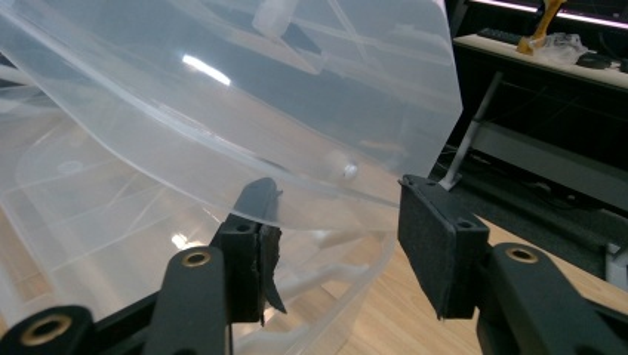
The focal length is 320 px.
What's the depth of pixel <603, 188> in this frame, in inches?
50.5 in.

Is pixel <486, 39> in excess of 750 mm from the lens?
Yes.

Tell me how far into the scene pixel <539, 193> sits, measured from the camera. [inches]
67.0 in.

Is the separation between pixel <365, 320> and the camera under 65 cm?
Yes.

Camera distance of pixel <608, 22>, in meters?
1.096 m.

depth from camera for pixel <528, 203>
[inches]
64.4 in.

